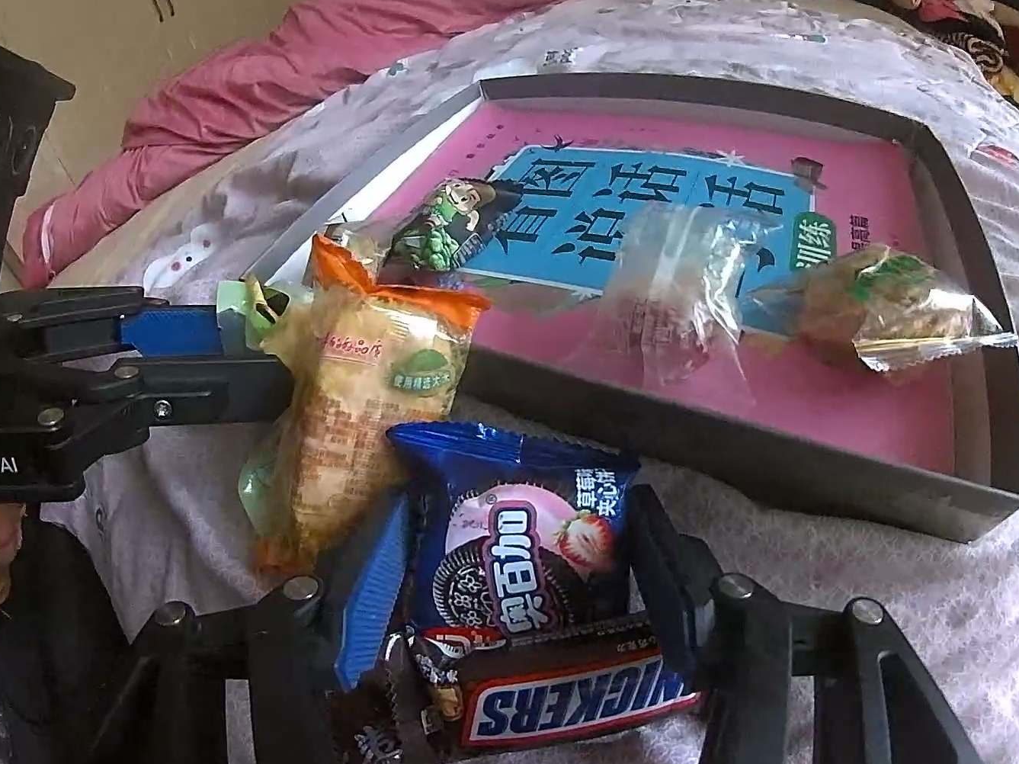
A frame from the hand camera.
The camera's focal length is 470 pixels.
Is the blue Oreo pack at (519, 548)'s width bigger than 20 mm?
A. Yes B. No
Answer:
A. Yes
What's the range from the camera to the blue Oreo pack at (519, 548)?
A. 27 mm B. 52 mm C. 99 mm
Answer:
C. 99 mm
